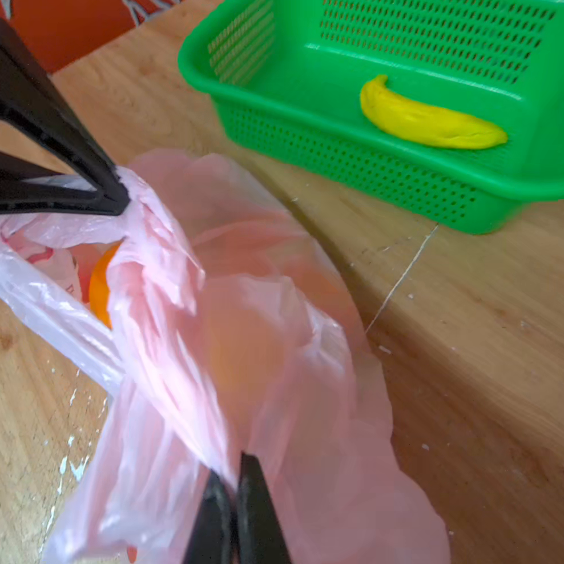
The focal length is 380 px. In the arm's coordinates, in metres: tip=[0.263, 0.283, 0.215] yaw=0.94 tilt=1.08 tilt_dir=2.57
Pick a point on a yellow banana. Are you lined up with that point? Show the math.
Yellow banana: at (428, 124)
Where the gripper would land if it went straight down: (268, 519)
Offset right in the picture ≈ 0.181 m
Offset up in the picture ≈ 0.310 m
Picture right, in the arm's axes = (cos(yaw), sin(yaw)) = (cos(0.94), sin(0.94)) = (0.590, 0.808)
Picture up, in the arm's axes = (-sin(yaw), cos(yaw)) = (-0.808, 0.590)
Move = offset right · picture right + offset up · picture up = 0.181 · (0.590, 0.808) + 0.310 · (-0.808, 0.590) = (-0.144, 0.329) m
Target = tip + move = (0.263, 0.283) + (-0.144, 0.329) = (0.119, 0.612) m
Length of the move = √((-0.144)² + 0.329²) = 0.359 m
Lined up (within 0.02 m)? 0.359 ≥ 0.02, so no
